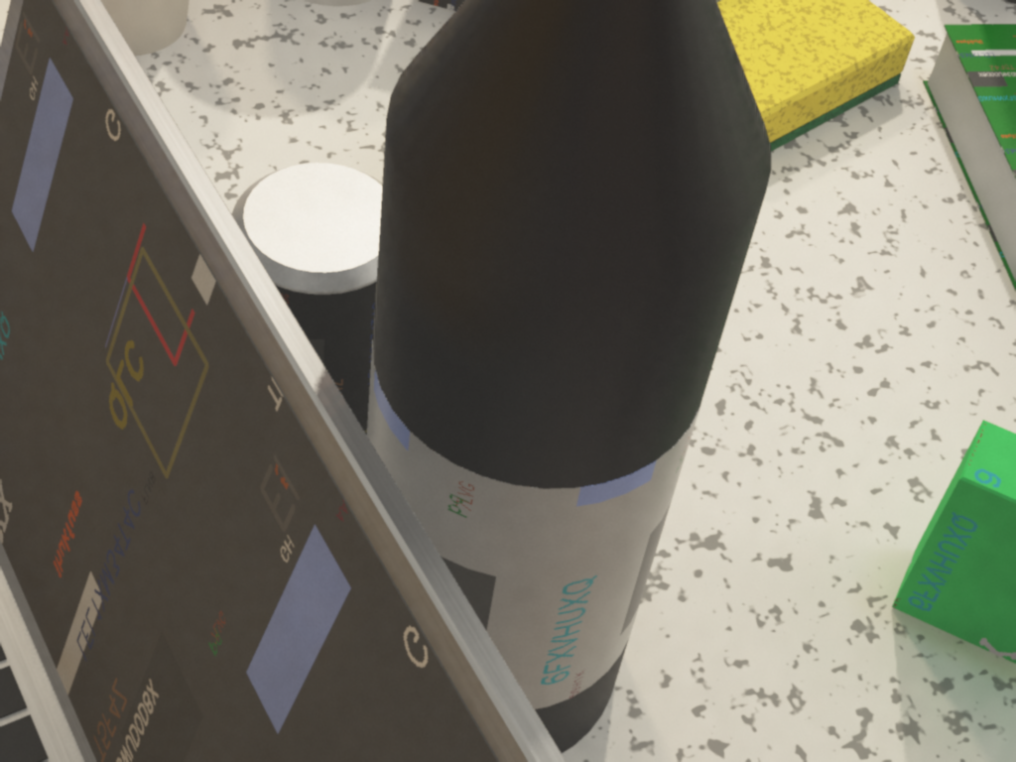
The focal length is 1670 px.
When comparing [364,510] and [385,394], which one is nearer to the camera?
[364,510]

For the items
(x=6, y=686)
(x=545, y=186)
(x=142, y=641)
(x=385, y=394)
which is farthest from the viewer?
(x=6, y=686)

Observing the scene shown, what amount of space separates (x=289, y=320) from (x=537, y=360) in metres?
0.061

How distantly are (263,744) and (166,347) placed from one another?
0.340 feet

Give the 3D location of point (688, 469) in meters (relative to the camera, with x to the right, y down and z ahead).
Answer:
(0.066, 0.033, 0.613)

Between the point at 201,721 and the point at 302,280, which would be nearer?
the point at 201,721

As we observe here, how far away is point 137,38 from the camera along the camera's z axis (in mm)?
717

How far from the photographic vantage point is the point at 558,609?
0.456 meters

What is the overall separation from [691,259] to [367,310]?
156 millimetres

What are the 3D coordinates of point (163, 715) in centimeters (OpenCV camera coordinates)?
(-9.4, 9.1, 45.4)

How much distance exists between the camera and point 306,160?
69.6 cm

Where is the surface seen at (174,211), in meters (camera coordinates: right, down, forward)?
(-0.084, -0.042, 0.417)

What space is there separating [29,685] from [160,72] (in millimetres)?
305

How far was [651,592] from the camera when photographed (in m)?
0.578

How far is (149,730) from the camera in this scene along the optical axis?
0.463 m

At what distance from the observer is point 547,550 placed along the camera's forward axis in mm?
431

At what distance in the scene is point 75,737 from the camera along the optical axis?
1.666ft

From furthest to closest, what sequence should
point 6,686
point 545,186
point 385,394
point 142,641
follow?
point 6,686 > point 142,641 > point 385,394 > point 545,186

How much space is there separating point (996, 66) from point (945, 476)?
209 millimetres

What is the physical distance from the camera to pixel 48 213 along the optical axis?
1.576ft

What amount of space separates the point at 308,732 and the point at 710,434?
0.272 meters

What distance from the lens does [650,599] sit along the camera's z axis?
1.889ft

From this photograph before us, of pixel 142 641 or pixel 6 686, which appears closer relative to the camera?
pixel 142 641
